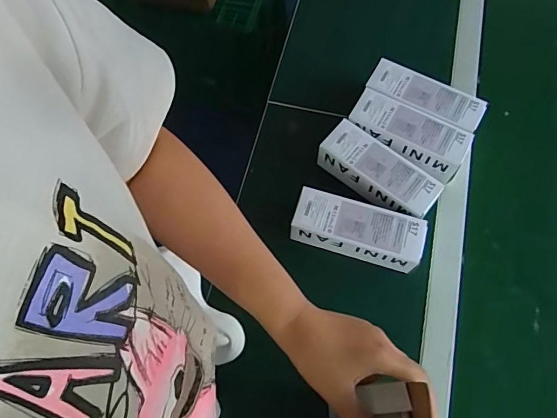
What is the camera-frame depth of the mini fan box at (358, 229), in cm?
59.1
